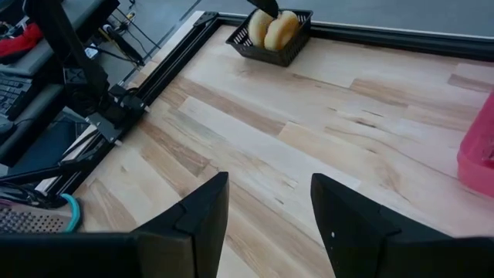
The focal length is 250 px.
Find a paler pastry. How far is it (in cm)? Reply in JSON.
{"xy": [283, 26], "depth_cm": 46.7}
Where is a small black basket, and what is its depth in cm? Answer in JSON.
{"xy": [280, 57], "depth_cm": 48.0}
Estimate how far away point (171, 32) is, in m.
2.954
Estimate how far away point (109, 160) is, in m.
0.597
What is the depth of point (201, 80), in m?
0.603
